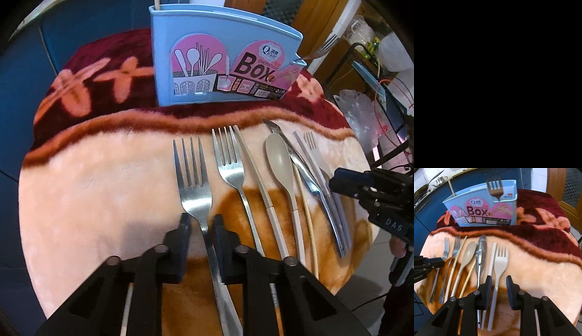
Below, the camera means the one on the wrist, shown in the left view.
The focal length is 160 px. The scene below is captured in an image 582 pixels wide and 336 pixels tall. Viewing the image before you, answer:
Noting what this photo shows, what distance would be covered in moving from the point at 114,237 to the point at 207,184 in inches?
3.55

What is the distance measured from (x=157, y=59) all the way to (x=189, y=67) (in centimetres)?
3.1

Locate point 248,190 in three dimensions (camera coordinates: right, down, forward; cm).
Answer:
(4.0, 1.2, 13.9)

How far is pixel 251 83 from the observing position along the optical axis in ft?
0.510

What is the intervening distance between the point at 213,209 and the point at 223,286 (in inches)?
2.58

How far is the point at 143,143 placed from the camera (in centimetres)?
13.8

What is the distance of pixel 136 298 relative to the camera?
0.143ft

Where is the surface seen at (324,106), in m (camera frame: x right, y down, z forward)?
(0.230, -0.134, 0.217)

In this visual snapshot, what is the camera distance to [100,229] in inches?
4.23

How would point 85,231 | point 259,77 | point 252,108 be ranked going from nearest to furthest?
point 85,231 < point 259,77 < point 252,108

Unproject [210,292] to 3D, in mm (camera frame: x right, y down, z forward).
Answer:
(6, 93, 105)

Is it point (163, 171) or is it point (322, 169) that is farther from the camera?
point (322, 169)

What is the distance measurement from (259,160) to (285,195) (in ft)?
0.145

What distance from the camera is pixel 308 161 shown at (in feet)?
0.535

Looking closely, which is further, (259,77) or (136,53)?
(136,53)

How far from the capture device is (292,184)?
140 mm

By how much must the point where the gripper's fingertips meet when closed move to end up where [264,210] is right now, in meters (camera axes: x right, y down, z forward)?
(0.055, -0.004, 0.003)

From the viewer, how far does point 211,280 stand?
109 mm

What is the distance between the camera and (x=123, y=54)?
19.2cm

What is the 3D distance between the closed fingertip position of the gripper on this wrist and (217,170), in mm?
44

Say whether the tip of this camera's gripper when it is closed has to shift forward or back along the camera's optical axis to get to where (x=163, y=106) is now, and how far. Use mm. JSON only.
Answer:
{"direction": "forward", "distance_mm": 29}

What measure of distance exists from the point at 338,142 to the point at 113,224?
0.325 m

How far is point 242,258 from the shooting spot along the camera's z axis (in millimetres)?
73

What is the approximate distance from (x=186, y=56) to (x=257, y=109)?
108 mm

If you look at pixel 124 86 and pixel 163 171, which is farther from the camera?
pixel 124 86

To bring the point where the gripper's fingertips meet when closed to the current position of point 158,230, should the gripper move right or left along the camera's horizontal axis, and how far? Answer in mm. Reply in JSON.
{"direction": "left", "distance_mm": 35}

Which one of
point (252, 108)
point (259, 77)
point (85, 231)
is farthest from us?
point (252, 108)
